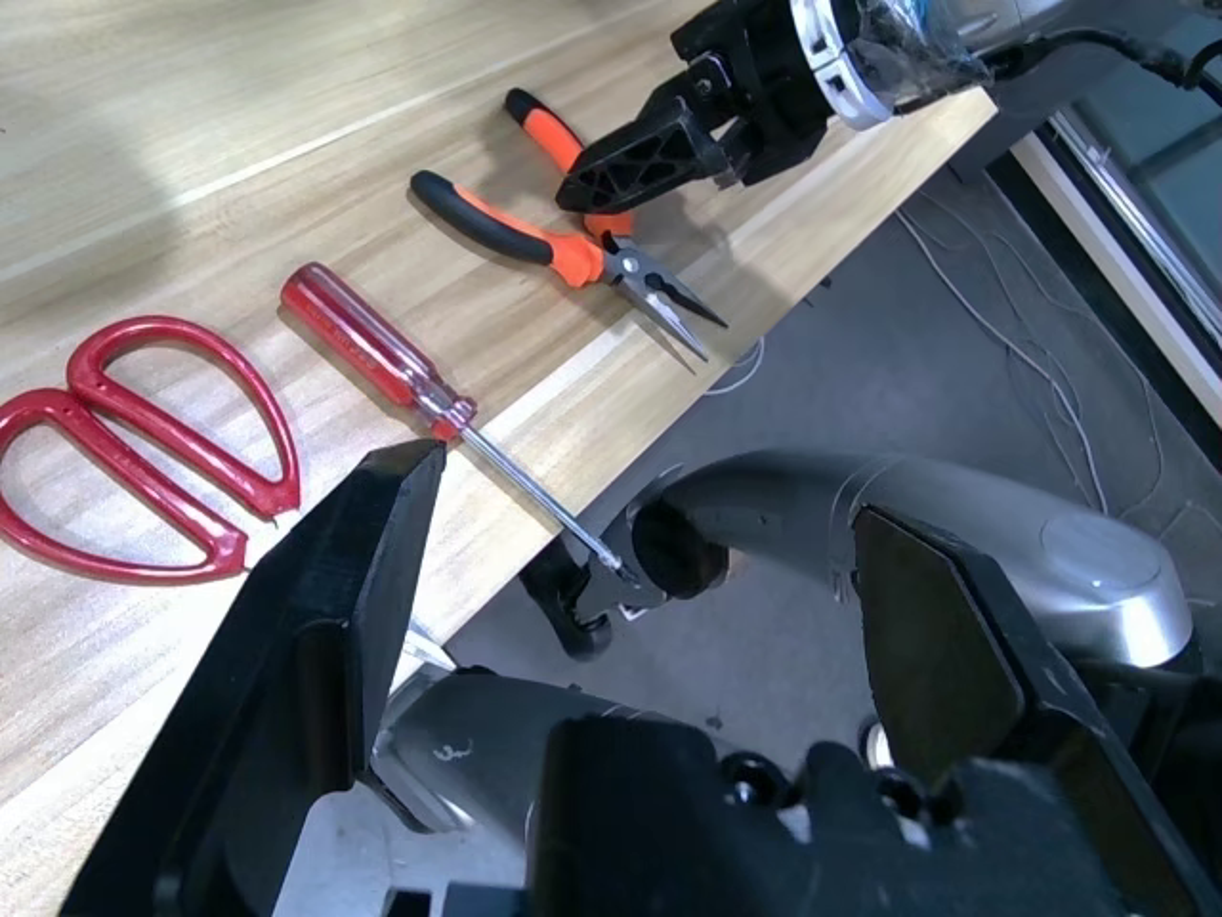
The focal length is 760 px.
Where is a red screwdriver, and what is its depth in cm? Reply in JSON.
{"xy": [316, 295], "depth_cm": 28.0}
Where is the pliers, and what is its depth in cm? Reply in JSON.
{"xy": [608, 258], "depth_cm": 34.7}
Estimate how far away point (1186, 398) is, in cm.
181.0
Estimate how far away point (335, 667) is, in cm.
8.1
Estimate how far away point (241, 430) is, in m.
0.270
